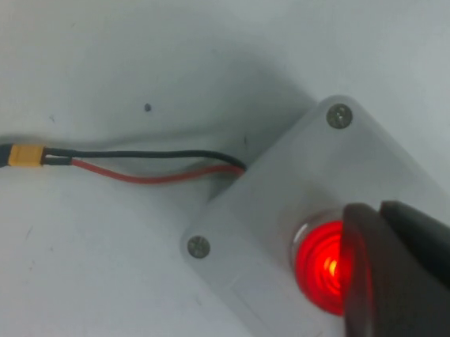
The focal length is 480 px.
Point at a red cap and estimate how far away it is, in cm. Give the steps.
Position in the image: (324, 266)
Endpoints: (318, 226), (319, 306)
Size in the image = √((319 - 318)² + (306 - 226)²) = 80 px
Physical size ≈ 2.3 cm
Distance from the camera = focal length · physical size / size in the image = 480 · 2.3 / 80 = 13.8 cm
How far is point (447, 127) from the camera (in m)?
0.205
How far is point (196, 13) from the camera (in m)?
0.221
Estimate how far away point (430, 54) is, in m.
0.205
